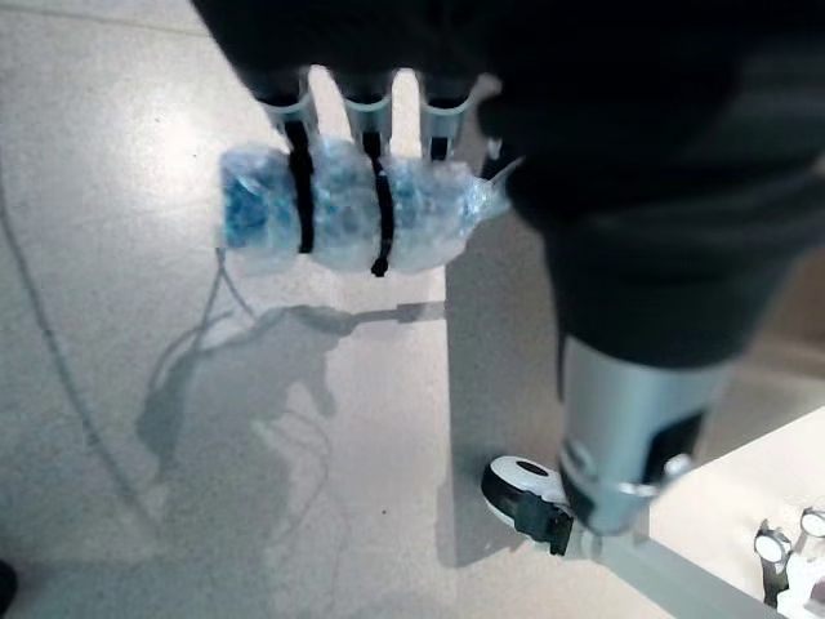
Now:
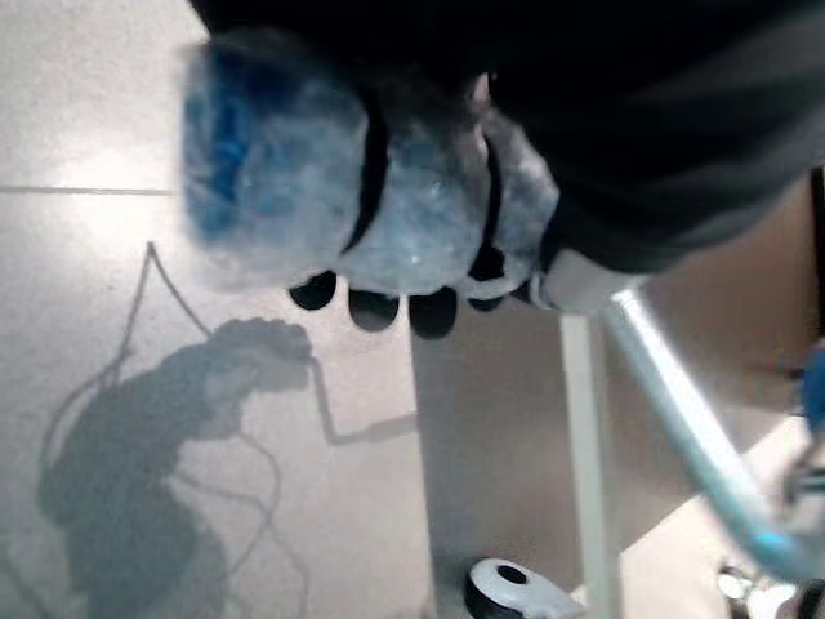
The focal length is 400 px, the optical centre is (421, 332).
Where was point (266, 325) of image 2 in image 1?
hidden
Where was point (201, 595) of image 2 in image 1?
[229, 434]
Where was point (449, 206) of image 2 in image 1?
moved
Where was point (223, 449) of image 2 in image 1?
[254, 298]
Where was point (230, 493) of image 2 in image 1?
[259, 342]
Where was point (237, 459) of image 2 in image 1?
[267, 311]
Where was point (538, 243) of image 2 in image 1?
on the gripper
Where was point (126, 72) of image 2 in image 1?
out of view
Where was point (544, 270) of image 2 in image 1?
on the gripper
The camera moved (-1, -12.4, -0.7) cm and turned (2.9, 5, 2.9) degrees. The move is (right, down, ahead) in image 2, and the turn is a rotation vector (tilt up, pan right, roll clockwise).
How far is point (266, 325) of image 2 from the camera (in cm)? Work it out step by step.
Match in image 1: hidden, so can't triangulate
Estimated depth ≈ 43.4 cm
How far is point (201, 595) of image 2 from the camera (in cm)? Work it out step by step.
Match in image 1: (229, 434)
Lens distortion: small
Without the rotation = (229, 434) rotated by (-2.9, -5, -2.9) degrees = (187, 473)
Parallax in y = 473 - 595 = -122 px
Pixels from centre = 473 - 332 = 141 px
Depth = (focal length · move down - pixels from centre · move ahead) / parallax = (400 · (-12.4) - 141 · (-0.7)) / (-122) = (-4960 - (-98.7)) / (-122) = -4861.3 / (-122) = 39.8 cm
